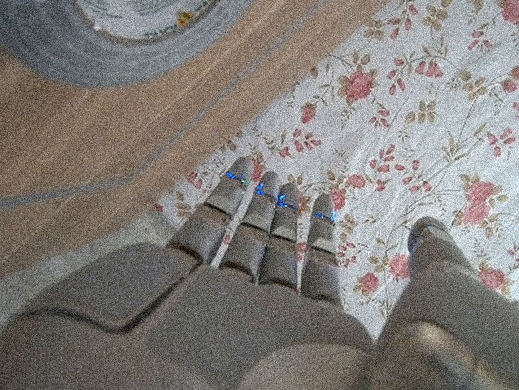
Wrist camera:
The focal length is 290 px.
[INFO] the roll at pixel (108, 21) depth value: 5.7 inches
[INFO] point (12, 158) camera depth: 10.3 inches
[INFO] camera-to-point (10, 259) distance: 17.6 inches
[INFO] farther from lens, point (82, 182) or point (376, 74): Point (376, 74)
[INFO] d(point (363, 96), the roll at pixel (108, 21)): 23.6 inches
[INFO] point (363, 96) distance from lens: 25.3 inches
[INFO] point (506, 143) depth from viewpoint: 23.0 inches
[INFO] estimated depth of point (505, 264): 23.9 inches
